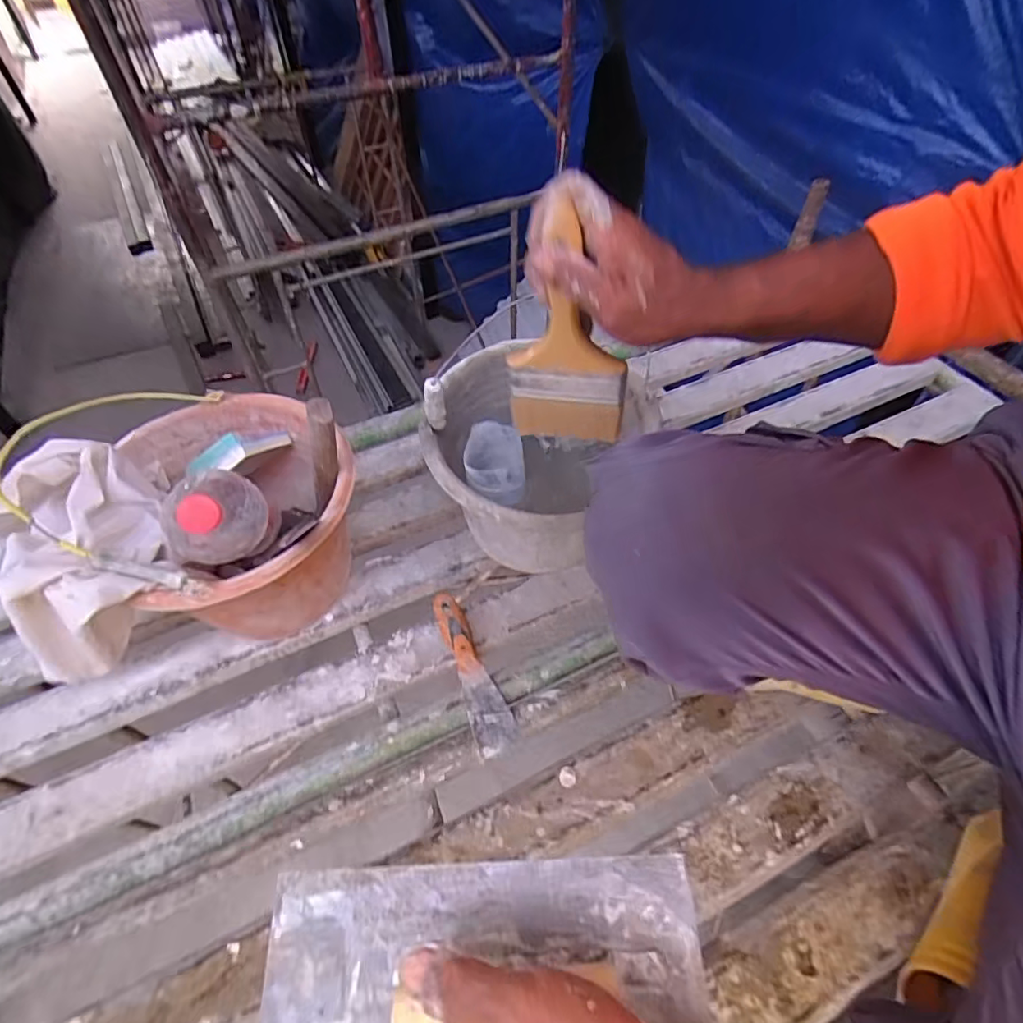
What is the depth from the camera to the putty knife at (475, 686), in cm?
64.0
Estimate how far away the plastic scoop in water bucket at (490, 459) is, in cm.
61.8
